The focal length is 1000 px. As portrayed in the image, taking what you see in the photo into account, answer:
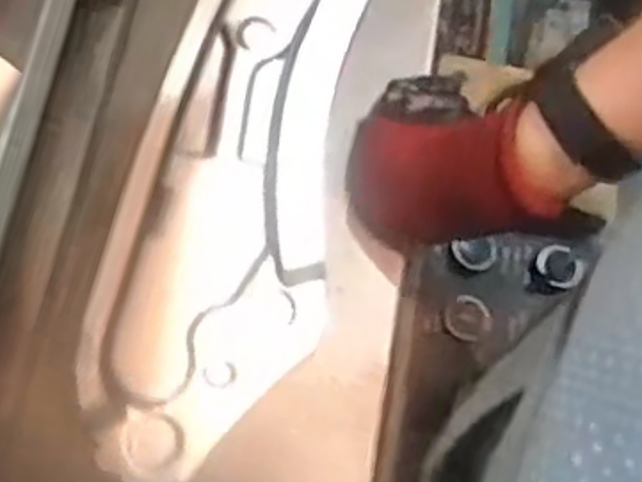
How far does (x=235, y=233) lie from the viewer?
588 mm

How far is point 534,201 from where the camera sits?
512 mm

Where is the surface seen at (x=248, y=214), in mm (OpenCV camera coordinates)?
(-43, -16, 592)

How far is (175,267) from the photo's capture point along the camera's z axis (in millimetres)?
577

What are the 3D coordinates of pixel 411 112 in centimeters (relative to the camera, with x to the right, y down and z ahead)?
(5.0, -7.1, 55.1)

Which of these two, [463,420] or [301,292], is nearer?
[463,420]

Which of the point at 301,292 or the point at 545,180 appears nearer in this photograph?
the point at 545,180

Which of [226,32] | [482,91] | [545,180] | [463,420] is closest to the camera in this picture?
[463,420]

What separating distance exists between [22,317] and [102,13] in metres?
0.200

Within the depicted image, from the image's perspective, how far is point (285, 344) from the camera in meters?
0.576

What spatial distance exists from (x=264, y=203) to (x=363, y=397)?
12.7 cm

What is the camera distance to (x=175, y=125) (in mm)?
609

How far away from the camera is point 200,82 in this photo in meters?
0.620

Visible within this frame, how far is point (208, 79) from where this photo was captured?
24.46 inches

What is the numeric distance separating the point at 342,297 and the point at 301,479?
0.350 feet

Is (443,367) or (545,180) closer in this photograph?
(545,180)

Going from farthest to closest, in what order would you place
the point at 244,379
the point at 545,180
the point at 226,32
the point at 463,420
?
the point at 226,32 > the point at 244,379 > the point at 545,180 > the point at 463,420

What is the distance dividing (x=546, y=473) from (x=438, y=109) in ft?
0.996

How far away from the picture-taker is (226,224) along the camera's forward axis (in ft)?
1.934

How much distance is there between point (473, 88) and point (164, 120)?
0.238m

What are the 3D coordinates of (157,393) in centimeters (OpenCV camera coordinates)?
(-9.1, 8.5, 55.6)

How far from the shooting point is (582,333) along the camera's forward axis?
302mm

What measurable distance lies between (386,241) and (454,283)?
0.082 meters
